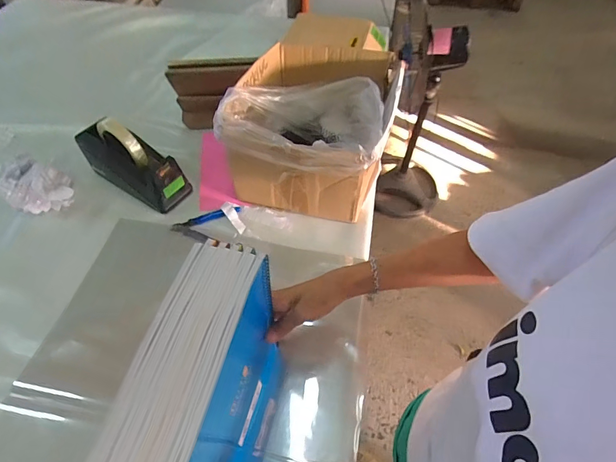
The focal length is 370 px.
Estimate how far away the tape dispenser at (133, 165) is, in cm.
67.1
